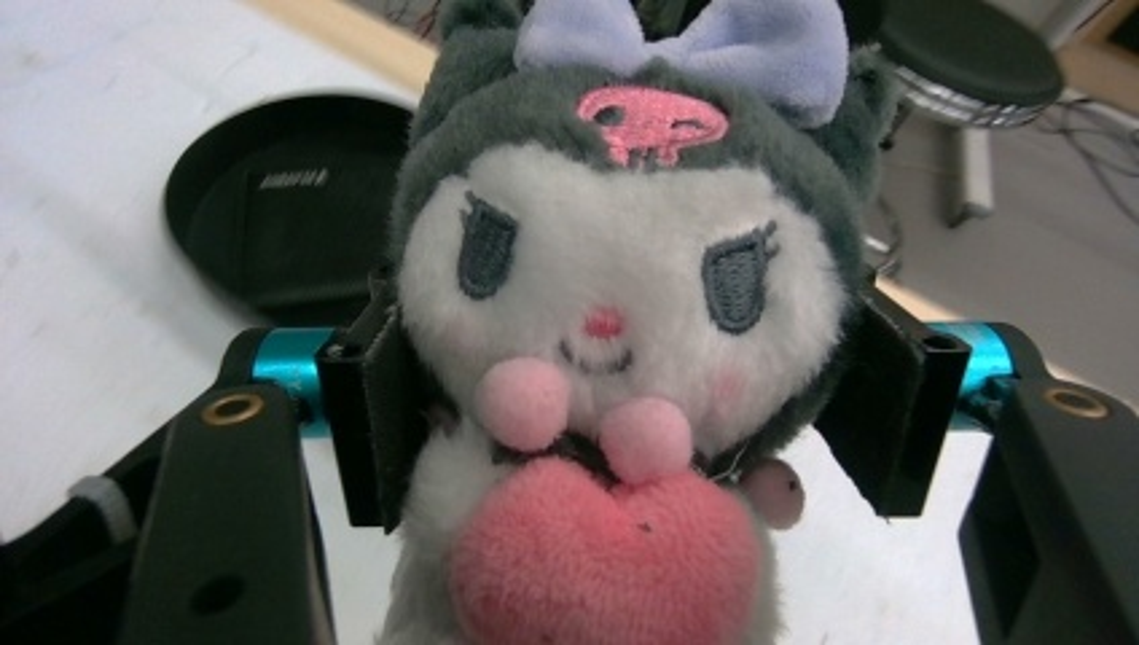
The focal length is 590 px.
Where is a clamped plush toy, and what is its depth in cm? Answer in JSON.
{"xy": [638, 176], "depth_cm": 7.4}
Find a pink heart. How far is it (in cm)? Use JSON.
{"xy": [592, 565], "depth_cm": 5.9}
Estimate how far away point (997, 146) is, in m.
1.66
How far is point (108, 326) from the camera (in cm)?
27.2
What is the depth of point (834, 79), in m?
0.08
